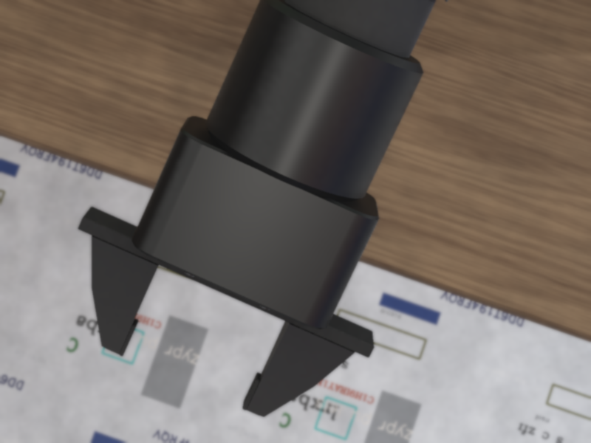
<question>In the actual world, the point at (247, 63) is how far from the point at (382, 181) (cm)?</question>
<answer>~44.7 cm</answer>
<question>Less than 40 cm from the camera: is that where the point at (170, 207) is? Return a boolean.</question>
<answer>False</answer>
<question>Please tell me the depth of the point at (238, 312) as seen from the camera. [cm]</question>
<answer>~178.8 cm</answer>
<question>How far would I have to move to get from the point at (238, 312) to the point at (452, 206) in a straight line (cm)?</question>
<answer>~81.4 cm</answer>
